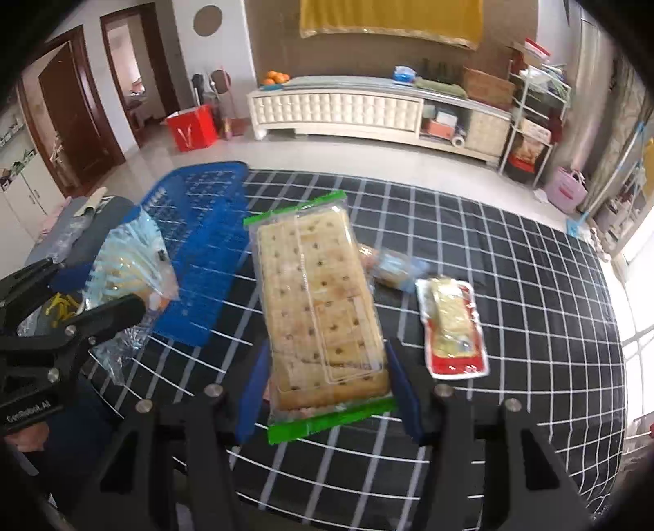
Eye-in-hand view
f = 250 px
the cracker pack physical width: 0.052 m
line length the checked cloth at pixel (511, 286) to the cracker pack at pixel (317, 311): 0.366 m
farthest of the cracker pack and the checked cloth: The checked cloth
